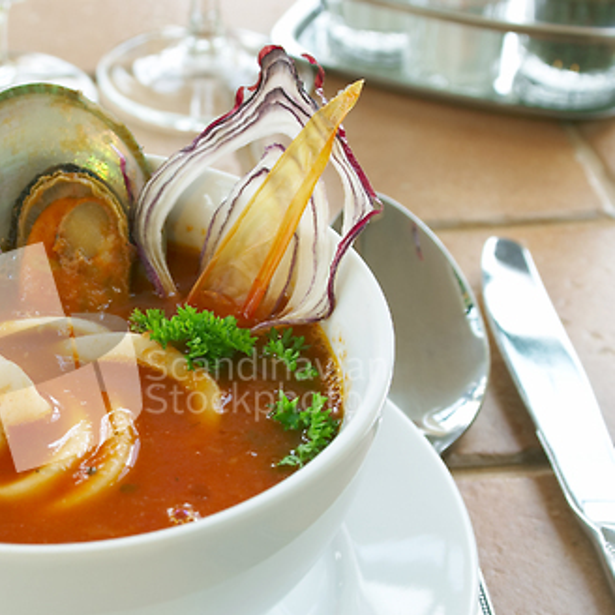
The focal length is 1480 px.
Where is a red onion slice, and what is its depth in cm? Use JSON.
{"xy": [314, 224], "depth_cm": 33.2}
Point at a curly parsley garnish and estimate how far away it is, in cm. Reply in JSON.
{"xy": [195, 334], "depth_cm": 33.2}
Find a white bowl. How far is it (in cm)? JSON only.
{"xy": [32, 585], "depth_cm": 25.1}
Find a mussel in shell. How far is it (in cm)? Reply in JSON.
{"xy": [49, 190], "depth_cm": 35.6}
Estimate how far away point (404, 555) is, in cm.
31.7
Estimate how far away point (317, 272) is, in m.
0.33
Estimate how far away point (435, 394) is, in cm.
38.9
